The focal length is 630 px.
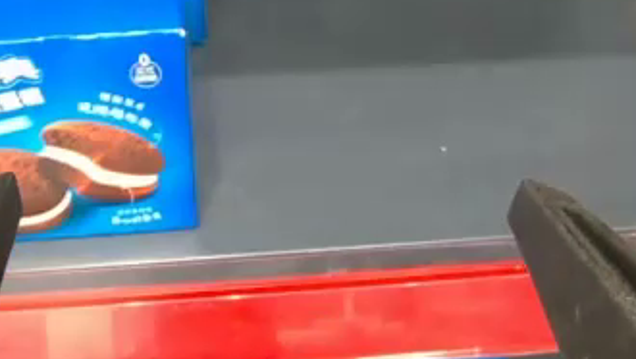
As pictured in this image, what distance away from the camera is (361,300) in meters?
0.235

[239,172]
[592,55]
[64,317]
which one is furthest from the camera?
[592,55]

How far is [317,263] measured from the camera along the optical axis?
0.765ft

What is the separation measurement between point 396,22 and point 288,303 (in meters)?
0.194

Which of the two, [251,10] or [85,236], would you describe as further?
[251,10]

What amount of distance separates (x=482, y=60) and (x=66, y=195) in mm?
225

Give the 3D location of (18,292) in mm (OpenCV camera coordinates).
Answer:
(-107, 40, 209)

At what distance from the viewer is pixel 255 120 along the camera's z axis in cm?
28.8

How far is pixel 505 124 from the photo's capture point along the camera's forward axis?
1.002 ft

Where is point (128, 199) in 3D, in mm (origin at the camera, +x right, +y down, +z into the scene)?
(-67, 7, 216)

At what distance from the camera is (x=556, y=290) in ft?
0.373

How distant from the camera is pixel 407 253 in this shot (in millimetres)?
241

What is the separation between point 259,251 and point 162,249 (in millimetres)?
36

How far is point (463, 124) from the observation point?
0.302m

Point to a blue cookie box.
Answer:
(14, 91)

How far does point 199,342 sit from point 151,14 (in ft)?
0.386

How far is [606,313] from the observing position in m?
0.099

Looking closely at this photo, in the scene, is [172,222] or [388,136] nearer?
[172,222]
